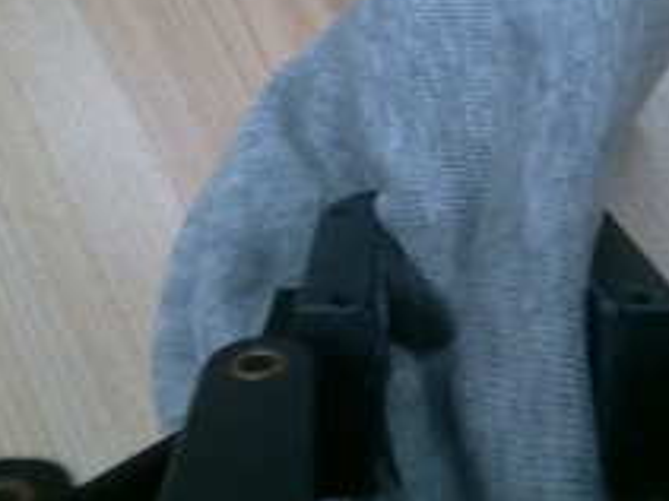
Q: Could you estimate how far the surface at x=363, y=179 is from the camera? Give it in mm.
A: 95
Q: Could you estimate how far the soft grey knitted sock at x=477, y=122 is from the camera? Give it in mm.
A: 84
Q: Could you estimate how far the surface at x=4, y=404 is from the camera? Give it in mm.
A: 132
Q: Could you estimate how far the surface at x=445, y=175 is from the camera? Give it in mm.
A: 85
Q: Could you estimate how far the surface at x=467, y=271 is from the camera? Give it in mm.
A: 83
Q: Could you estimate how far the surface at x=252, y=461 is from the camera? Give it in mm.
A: 57
